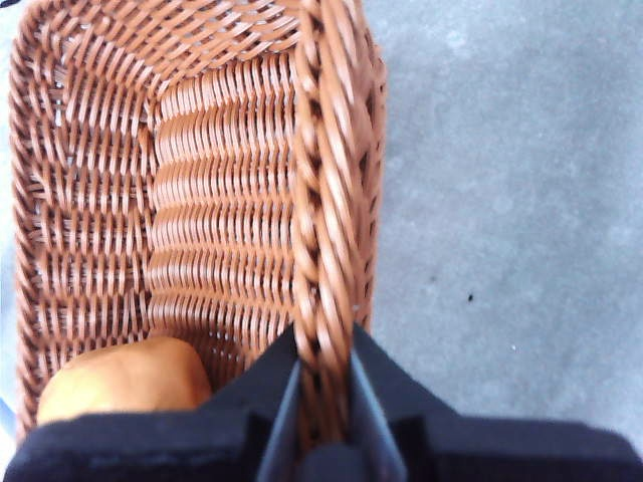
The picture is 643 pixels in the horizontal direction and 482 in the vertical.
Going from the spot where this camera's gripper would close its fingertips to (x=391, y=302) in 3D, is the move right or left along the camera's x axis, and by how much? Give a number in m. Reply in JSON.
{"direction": "right", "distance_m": 0.039}

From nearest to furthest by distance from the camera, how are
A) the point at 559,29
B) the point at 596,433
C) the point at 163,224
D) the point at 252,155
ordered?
the point at 596,433, the point at 252,155, the point at 163,224, the point at 559,29

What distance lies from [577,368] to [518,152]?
0.127 meters

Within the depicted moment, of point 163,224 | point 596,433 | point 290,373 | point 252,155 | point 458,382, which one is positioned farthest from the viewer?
point 458,382

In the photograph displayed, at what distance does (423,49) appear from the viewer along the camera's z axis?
316mm

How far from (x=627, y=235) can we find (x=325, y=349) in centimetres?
21.8

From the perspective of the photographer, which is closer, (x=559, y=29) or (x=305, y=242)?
(x=305, y=242)

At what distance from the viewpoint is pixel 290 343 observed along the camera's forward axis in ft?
0.359

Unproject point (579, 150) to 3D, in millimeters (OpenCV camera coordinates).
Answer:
(144, -51, 262)

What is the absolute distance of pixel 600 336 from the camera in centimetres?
23.8

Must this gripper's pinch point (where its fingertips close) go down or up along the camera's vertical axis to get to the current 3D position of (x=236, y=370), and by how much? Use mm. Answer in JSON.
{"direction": "down", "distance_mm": 27}

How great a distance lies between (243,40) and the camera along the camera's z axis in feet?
0.644

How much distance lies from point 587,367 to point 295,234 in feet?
0.682

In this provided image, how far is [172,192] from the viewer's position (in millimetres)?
223

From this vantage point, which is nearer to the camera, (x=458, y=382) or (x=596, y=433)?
(x=596, y=433)

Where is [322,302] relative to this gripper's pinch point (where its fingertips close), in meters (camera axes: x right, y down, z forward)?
(-0.002, -0.012, -0.035)

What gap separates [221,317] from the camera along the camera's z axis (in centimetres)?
19.2

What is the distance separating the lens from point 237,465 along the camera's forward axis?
0.054 meters

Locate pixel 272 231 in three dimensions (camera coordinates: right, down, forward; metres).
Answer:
(-0.023, -0.003, 0.184)

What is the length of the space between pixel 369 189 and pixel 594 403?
0.616 ft

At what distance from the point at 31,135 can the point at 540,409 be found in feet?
0.924

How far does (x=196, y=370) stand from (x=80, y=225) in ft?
0.305

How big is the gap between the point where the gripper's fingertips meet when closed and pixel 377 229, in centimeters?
3.4

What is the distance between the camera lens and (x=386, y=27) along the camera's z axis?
332 millimetres

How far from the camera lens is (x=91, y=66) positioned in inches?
8.44

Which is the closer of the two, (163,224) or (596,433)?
(596,433)

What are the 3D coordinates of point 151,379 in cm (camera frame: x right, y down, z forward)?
(-6.5, 5.1, 16.6)
